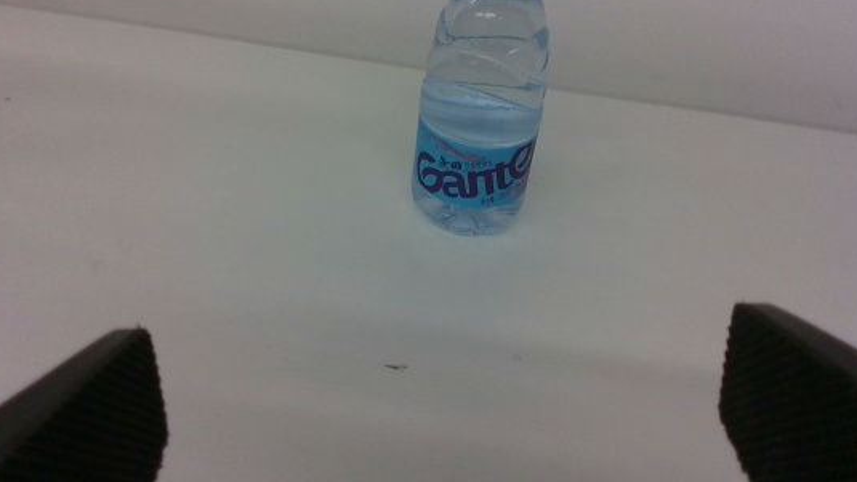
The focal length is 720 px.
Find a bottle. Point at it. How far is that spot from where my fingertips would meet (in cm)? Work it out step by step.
Where the fingertips would meet: at (450, 393), depth ~ 11.9 cm
Bottle: at (482, 92), depth ~ 34.3 cm
Ahead = object depth - fingertip depth = 34.3 - 11.9 = 22.4 cm
Right of the fingertips ~ 2.9 cm
Down from the fingertips ~ -8.2 cm
Total distance = sqrt(ahead**2 + right**2 + down**2) = sqrt(22.4**2 + 2.9**2 + (-8.2)**2) = 24.0 cm
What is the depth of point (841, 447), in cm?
8.5
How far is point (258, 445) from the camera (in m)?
0.28
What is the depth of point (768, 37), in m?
0.58
